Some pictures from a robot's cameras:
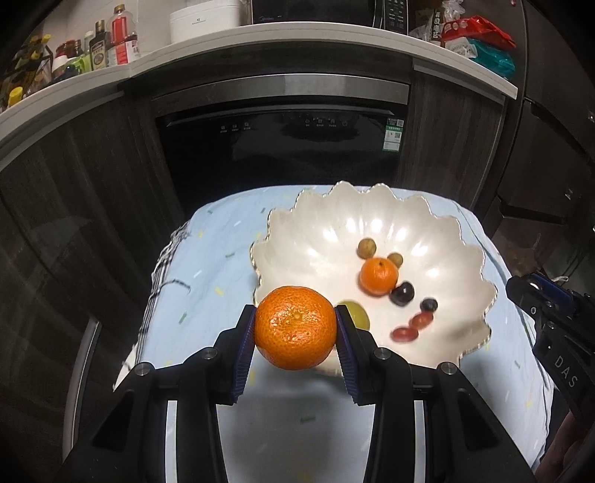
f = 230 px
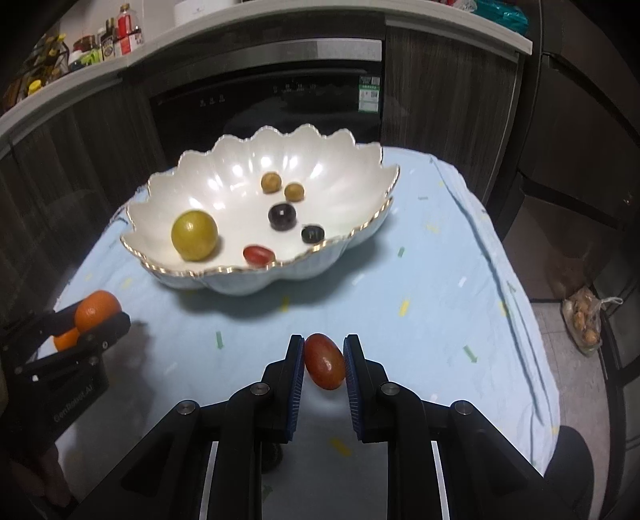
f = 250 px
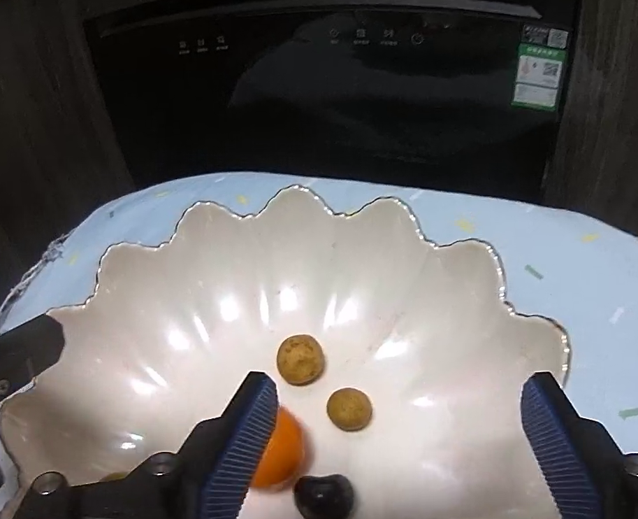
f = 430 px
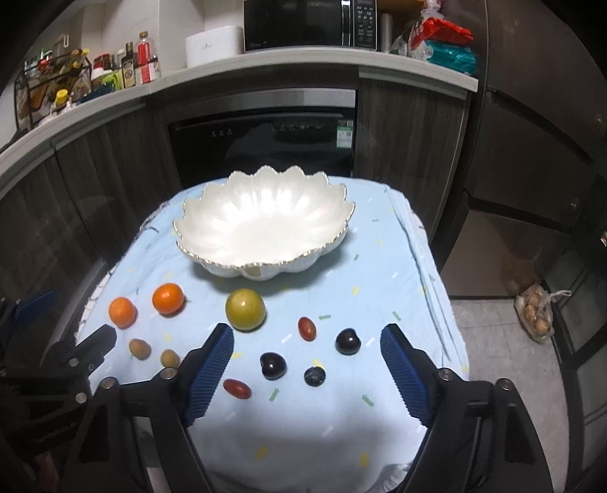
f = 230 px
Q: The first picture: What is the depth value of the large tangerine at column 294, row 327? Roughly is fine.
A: roughly 10 cm
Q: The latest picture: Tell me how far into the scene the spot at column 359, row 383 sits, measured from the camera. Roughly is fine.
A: roughly 22 cm
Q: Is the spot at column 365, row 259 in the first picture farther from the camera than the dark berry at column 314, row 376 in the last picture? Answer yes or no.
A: yes
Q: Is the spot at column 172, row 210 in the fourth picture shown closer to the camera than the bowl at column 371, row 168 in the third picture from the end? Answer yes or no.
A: no
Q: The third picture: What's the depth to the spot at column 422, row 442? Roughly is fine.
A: roughly 20 cm
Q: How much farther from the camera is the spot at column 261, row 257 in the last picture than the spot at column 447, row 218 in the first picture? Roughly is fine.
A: 8 cm
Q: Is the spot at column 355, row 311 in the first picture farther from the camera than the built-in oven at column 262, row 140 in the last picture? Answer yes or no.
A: no
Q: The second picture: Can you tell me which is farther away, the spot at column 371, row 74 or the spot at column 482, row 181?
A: the spot at column 482, row 181
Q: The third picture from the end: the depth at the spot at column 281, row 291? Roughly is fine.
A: roughly 20 cm
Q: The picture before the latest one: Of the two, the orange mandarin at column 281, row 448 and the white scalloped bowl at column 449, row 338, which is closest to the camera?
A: the orange mandarin
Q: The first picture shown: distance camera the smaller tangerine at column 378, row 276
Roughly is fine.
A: roughly 24 cm
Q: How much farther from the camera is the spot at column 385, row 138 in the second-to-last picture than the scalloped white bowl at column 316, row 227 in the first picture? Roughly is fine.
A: 14 cm
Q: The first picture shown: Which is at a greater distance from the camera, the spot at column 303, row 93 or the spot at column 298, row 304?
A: the spot at column 303, row 93
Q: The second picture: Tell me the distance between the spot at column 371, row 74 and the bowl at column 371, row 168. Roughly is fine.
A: roughly 32 cm
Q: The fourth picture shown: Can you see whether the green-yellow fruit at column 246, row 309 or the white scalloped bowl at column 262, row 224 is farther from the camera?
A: the white scalloped bowl
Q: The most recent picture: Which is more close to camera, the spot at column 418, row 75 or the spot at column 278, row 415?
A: the spot at column 278, row 415
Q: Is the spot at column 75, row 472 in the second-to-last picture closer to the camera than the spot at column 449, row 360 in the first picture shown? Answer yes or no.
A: no
